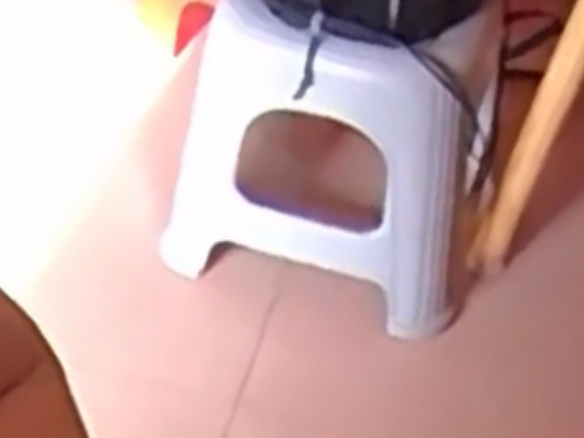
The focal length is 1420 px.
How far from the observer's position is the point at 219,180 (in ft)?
4.74

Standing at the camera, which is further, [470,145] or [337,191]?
[337,191]

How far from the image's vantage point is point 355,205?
1.64 m

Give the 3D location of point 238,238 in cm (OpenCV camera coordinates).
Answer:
(-5.4, 1.9, 144.7)

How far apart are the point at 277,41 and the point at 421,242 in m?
0.24

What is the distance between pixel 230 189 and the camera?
56.60 inches

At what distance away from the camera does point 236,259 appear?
1460 millimetres

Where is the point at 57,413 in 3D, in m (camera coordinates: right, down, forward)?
(-0.058, 0.048, 0.355)

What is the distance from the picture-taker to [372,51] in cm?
130.1

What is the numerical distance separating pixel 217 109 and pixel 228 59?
6.0 cm

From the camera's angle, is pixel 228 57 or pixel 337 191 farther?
pixel 337 191

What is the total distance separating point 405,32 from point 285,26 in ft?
0.38

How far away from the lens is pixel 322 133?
1631 mm

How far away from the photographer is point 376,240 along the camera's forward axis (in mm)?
1399

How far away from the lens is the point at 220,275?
1.48 m

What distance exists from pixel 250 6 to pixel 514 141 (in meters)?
0.38

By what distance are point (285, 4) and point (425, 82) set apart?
0.15m

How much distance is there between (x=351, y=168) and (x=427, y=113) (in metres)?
0.31

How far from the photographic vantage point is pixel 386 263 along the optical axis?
140.7 cm

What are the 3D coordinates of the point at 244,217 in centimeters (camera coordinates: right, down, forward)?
(-4.8, -0.2, 143.7)
